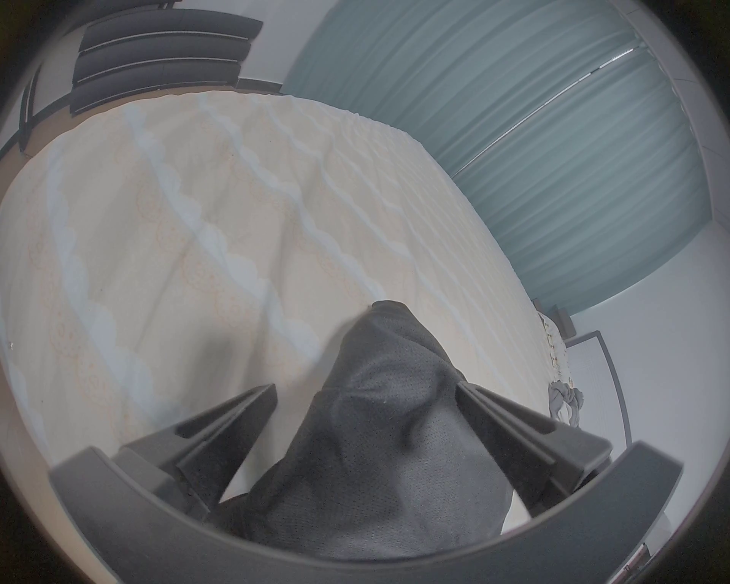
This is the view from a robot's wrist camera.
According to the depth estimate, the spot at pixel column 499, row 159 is 101.4 centimetres from the camera.
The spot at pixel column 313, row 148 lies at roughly 19.8 centimetres from the camera.
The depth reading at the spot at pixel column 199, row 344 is 7.2 centimetres.
